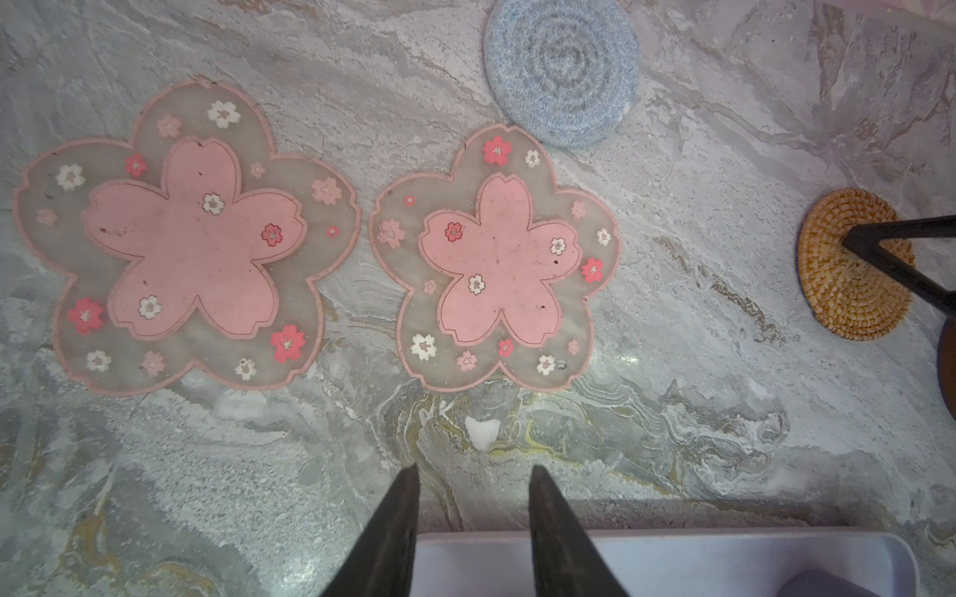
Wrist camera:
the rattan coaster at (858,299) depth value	9.8 inches
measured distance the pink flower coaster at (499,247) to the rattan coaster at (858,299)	10.8 inches
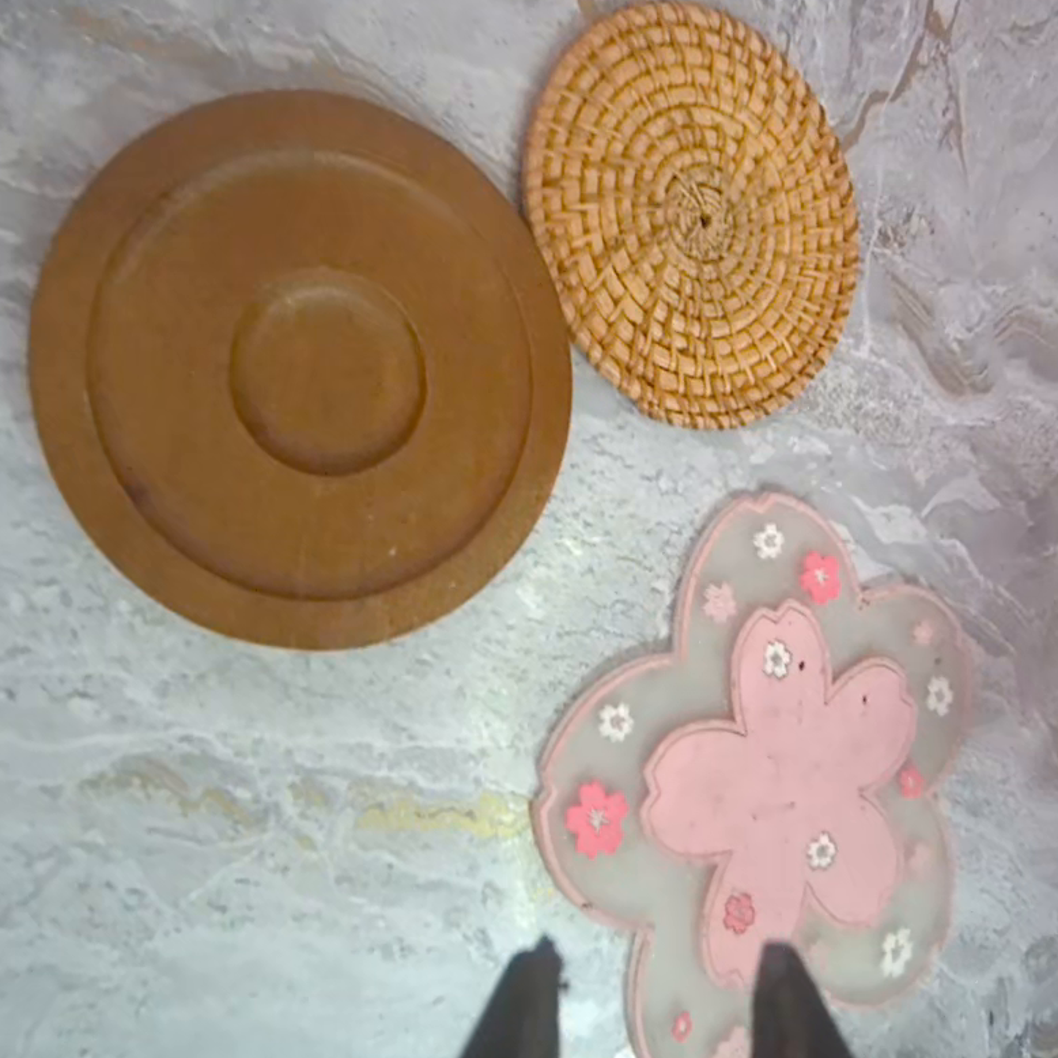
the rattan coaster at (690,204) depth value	9.7 inches
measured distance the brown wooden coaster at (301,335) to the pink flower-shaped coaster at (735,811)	6.4 inches
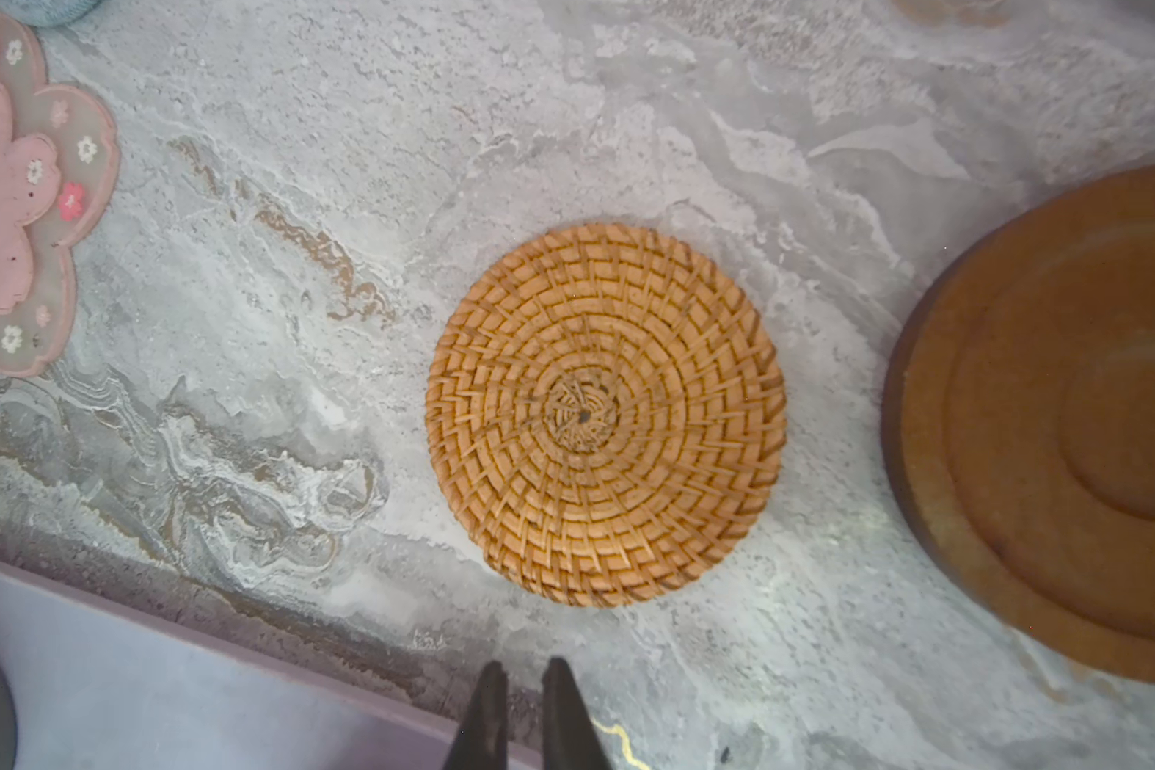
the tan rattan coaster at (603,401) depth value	5.9 inches
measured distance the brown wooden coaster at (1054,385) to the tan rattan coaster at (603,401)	4.3 inches
